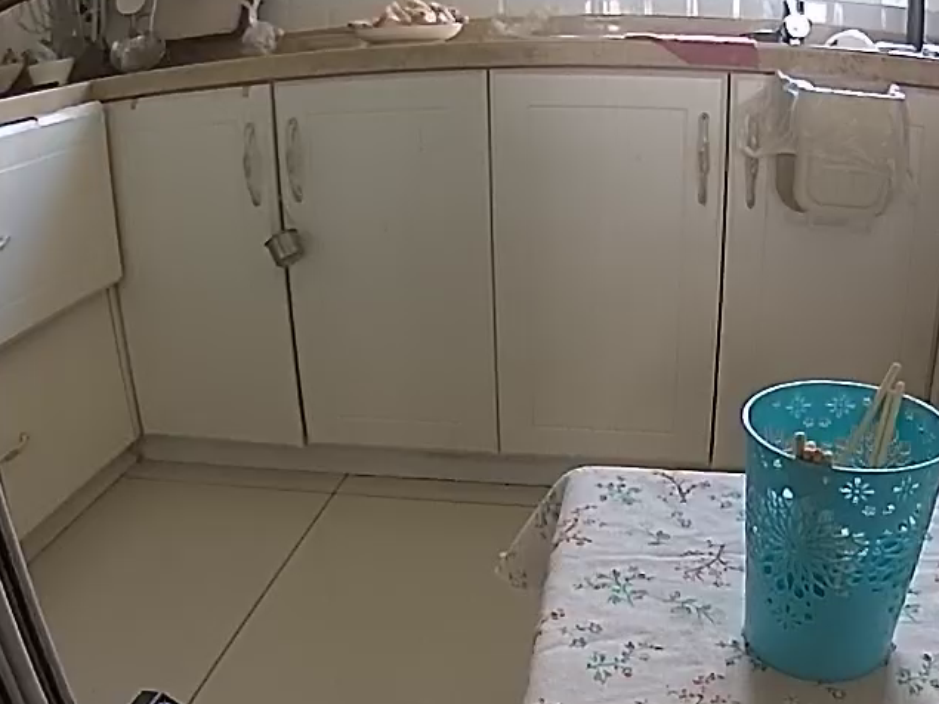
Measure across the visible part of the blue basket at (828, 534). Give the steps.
Physical size: about 19.3 cm
Opposite edges: (774, 667), (863, 385)
Apparent size = sqrt((863 - 774)^2 + (667 - 385)^2) = 296 px
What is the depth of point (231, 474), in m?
1.670
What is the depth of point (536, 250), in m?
1.422
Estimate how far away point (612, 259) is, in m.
1.412
